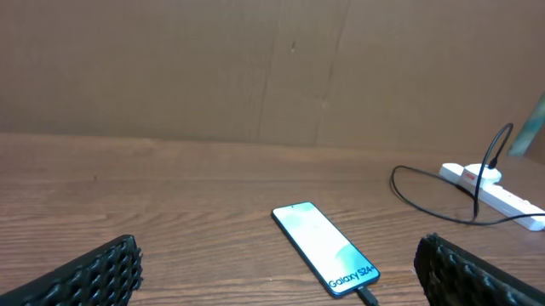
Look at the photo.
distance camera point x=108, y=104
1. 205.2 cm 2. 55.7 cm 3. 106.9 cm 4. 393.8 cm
2.
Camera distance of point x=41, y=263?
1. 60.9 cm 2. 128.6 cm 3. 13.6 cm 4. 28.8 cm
4.
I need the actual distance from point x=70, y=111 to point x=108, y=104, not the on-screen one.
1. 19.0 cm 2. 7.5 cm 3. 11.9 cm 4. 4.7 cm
2.
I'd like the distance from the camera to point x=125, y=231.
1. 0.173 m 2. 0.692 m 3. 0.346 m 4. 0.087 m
3.
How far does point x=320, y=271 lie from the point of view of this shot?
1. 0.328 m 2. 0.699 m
1.
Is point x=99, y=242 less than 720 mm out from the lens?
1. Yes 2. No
1.
